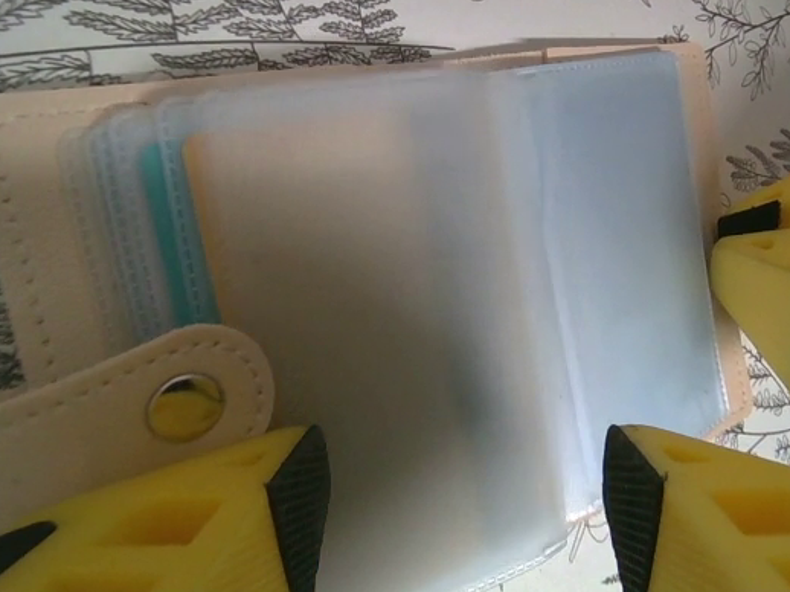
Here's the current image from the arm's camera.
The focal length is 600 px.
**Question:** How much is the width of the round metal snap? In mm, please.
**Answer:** 10 mm

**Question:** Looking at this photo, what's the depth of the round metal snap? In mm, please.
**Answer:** 84 mm

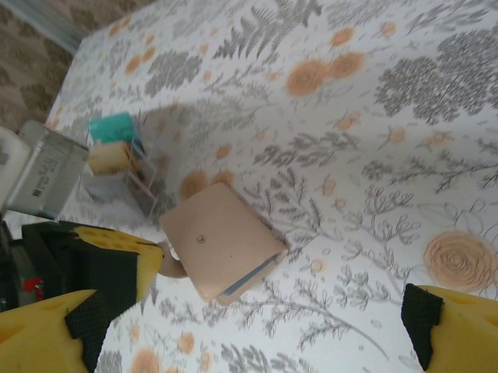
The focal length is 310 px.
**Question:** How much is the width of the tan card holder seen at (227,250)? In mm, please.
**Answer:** 88 mm

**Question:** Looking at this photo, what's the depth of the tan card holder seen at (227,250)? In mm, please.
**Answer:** 259 mm

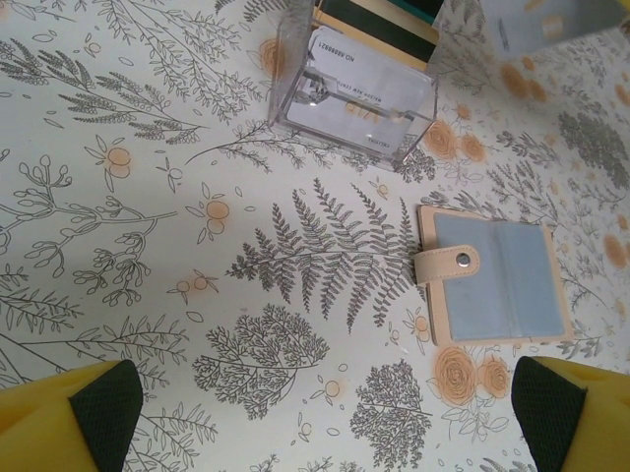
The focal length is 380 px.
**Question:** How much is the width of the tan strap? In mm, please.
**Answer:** 21 mm

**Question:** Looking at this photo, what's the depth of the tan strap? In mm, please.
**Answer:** 258 mm

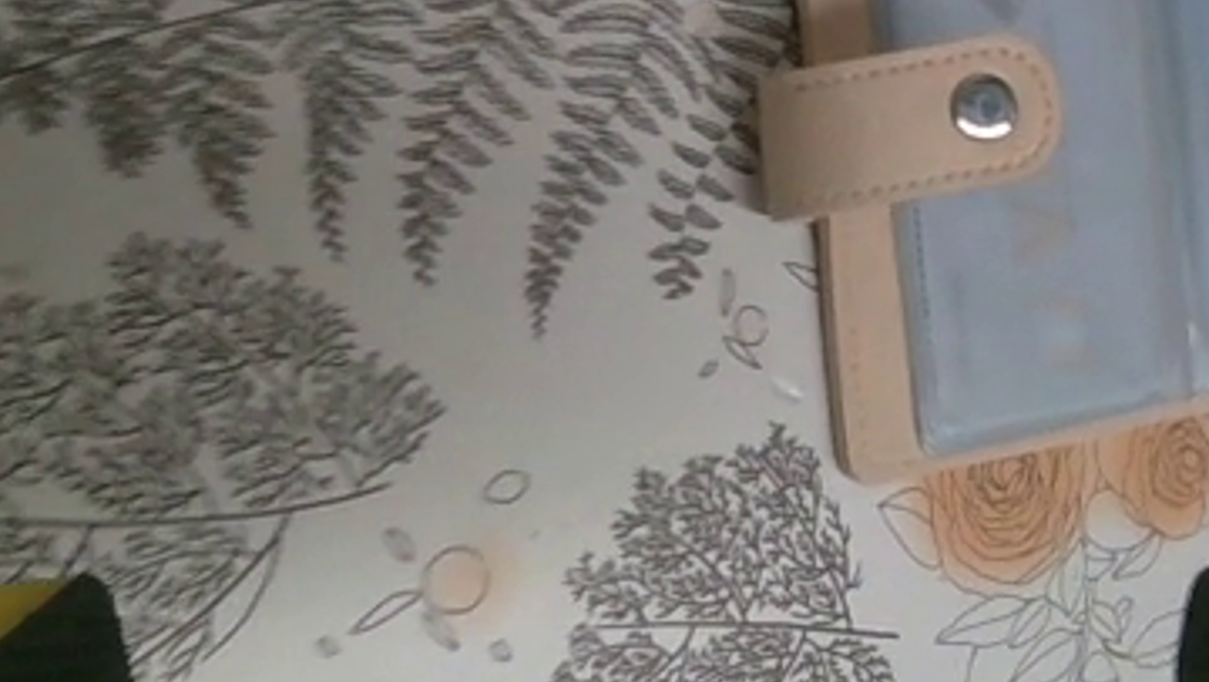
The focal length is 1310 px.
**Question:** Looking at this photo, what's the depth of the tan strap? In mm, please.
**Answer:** 189 mm

